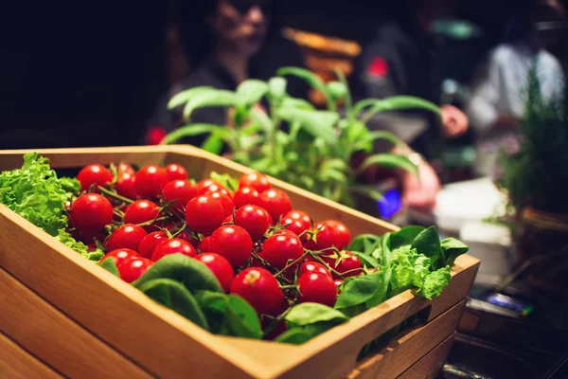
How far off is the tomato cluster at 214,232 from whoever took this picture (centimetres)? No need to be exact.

It's roughly 51 centimetres from the lens.

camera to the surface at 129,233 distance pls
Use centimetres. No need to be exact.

Its depth is about 53 centimetres.

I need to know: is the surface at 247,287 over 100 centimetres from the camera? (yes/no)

No

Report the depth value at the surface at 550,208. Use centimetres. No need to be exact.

It's roughly 80 centimetres from the lens.

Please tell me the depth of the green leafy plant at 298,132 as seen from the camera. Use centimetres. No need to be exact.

Around 81 centimetres.

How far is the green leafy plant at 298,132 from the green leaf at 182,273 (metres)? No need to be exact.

Roughly 0.39 metres in a straight line.

